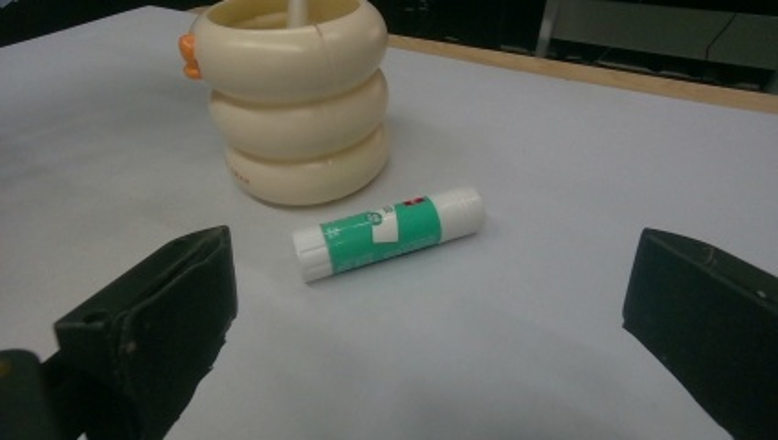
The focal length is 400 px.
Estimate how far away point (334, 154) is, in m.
0.216
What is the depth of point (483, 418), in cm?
14.6
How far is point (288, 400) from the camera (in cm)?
15.3
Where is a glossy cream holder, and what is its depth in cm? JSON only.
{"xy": [296, 101], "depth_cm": 19.0}
